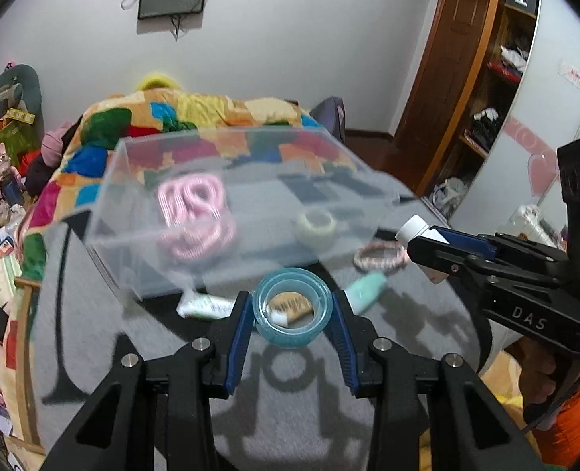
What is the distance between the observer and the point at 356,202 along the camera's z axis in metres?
0.20

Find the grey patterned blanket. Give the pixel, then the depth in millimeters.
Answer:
[293,397], 143 millimeters

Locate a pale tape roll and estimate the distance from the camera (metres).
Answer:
(316, 227), 0.197 metres

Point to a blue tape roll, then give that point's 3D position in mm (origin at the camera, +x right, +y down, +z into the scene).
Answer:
(291, 312), at (1, 60, 182)

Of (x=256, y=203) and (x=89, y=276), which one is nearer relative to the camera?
(x=89, y=276)

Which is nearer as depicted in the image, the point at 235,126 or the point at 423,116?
the point at 235,126

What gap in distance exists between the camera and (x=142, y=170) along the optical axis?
0.24 m

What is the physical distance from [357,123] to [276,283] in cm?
232.6

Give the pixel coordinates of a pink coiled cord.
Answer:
[192,206]

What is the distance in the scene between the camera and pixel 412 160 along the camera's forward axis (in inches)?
81.74

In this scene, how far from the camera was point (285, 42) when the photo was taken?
1303 mm

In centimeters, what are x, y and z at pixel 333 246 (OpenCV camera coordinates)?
(4.2, 1.1, 23.0)

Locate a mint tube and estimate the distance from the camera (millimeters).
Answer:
(367, 292), 204 millimeters

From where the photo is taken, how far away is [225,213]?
242mm

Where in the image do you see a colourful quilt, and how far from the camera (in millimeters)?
[196,114], 704 millimeters

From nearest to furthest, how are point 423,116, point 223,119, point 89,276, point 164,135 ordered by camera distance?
point 89,276 < point 164,135 < point 223,119 < point 423,116

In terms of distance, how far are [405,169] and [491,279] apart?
2138 mm

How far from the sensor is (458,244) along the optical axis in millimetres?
153

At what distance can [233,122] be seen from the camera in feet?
2.45

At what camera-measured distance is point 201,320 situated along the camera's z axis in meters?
0.17

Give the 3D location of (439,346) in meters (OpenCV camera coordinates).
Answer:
(0.142, 0.106, 0.184)

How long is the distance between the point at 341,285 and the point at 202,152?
210 mm

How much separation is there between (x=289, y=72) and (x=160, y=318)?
5.999 ft
